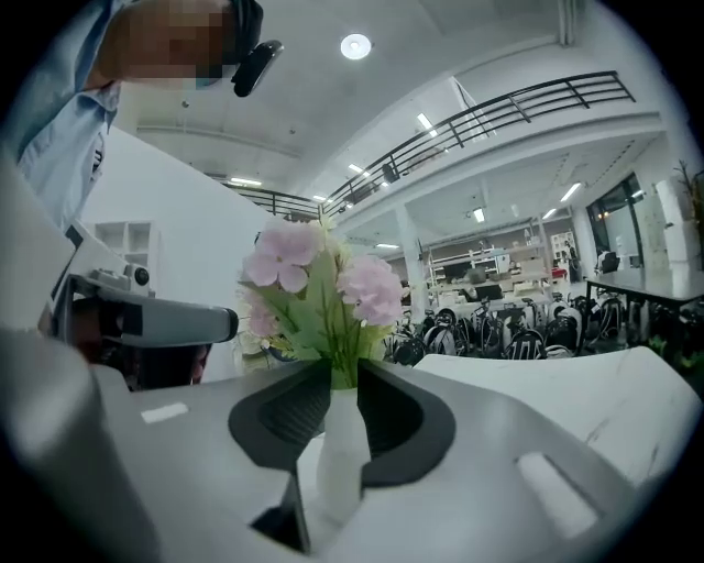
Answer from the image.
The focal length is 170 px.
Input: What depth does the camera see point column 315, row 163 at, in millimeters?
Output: 4719 mm.
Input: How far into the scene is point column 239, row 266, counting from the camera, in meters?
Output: 1.792 m.
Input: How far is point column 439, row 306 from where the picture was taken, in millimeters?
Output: 2985 mm.
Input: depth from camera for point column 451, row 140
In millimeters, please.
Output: 2264 mm.
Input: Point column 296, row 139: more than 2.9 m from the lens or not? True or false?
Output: True.
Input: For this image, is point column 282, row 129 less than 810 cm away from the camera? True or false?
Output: True.
